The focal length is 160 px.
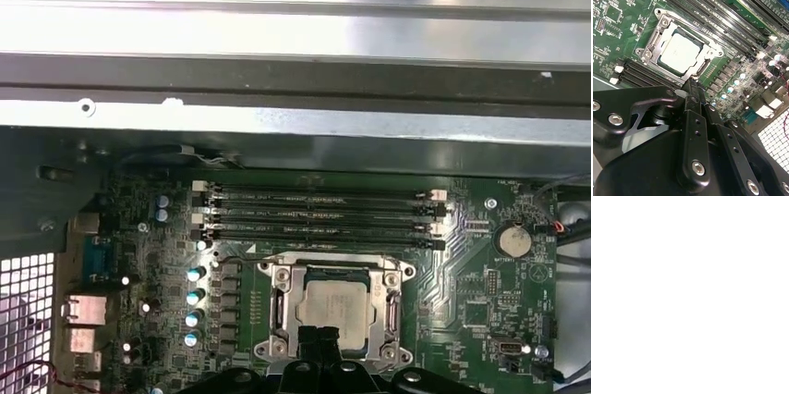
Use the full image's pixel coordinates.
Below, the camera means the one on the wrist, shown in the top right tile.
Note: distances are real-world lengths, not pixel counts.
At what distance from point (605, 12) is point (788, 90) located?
0.248m

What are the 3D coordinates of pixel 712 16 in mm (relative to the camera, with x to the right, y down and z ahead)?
(25, -97, 192)

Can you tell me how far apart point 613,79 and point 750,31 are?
189 millimetres

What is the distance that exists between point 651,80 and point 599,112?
0.172 meters

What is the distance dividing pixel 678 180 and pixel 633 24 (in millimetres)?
192

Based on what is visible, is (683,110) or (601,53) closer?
(683,110)

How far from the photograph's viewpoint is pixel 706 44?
0.681 ft

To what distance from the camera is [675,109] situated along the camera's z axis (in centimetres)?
11.0

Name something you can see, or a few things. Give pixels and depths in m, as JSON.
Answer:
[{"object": "chip", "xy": [678, 52], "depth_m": 0.208}, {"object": "cover", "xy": [656, 39], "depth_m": 0.199}]

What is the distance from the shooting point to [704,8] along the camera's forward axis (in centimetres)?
18.7

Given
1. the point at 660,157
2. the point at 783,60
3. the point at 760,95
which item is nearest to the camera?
the point at 660,157

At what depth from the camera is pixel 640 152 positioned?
2.53 inches

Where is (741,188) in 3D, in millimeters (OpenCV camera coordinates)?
(19, 35, 63)

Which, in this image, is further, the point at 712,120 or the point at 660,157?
the point at 712,120

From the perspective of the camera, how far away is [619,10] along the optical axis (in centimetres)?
18.5

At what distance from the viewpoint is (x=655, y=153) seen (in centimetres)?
6.8

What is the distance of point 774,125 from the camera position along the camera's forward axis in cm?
23.8

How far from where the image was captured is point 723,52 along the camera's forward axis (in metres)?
0.221
